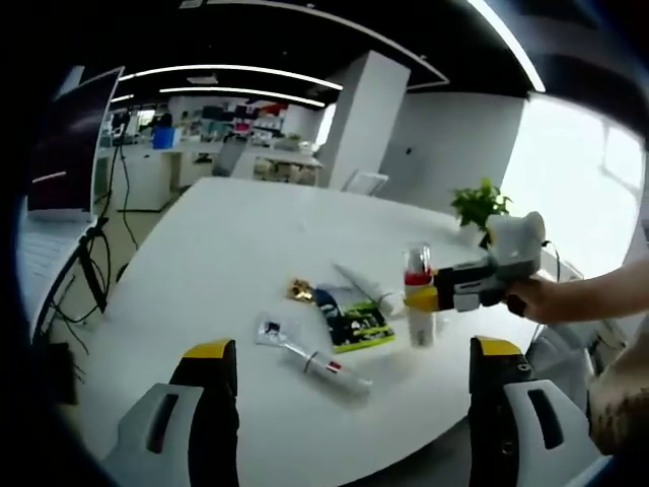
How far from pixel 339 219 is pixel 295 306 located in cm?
49.4

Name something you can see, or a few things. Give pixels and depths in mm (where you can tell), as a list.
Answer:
- red label (335, 365): 238 mm
- bottle (419, 323): 276 mm
- dark sachet (355, 325): 346 mm
- dark monitor (71, 142)
- potted plant (481, 203): 930 mm

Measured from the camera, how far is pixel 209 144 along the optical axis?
2232 mm

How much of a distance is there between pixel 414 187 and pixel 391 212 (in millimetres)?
2188

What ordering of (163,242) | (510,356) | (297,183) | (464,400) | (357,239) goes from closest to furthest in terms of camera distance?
1. (510,356)
2. (464,400)
3. (163,242)
4. (357,239)
5. (297,183)

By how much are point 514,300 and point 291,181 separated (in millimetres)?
4125

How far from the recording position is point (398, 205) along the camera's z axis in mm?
1360

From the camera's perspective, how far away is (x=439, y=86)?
2.431m

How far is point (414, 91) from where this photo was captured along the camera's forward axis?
287.6 cm

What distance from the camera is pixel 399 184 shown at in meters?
3.287

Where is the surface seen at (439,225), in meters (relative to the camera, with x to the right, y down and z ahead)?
(0.561, -0.144, 1.204)

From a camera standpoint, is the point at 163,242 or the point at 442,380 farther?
the point at 163,242

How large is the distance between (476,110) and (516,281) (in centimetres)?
304.3

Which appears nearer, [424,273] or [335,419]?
[335,419]

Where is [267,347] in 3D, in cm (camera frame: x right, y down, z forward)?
(-11.0, 13.6, 26.2)

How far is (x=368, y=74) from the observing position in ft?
6.779

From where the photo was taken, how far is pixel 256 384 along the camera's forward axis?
207mm

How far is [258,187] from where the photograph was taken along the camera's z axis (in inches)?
36.14
